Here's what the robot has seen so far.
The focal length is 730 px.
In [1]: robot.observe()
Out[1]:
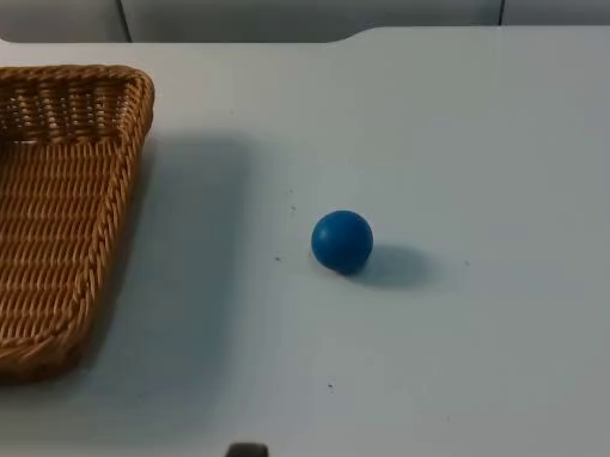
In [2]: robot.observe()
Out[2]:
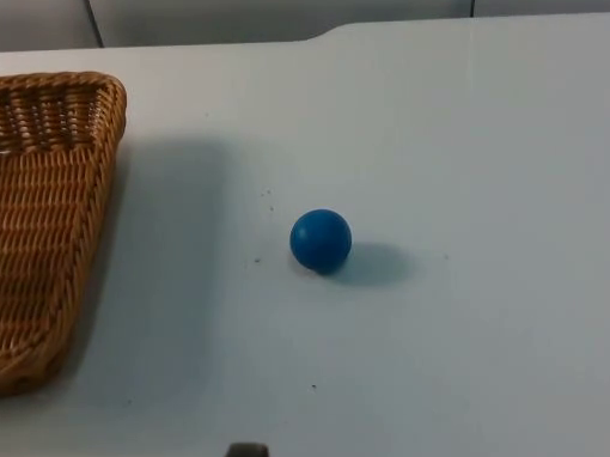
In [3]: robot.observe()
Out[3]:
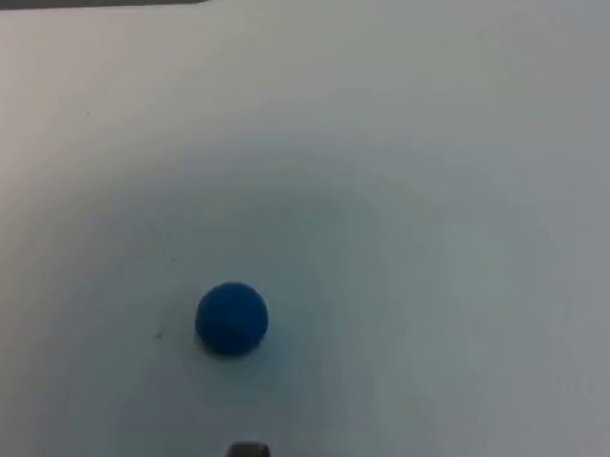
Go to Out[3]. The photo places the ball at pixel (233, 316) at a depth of 17.0 inches.
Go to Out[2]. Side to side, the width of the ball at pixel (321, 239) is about 1.7 inches.
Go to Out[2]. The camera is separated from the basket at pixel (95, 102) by 24.4 inches.
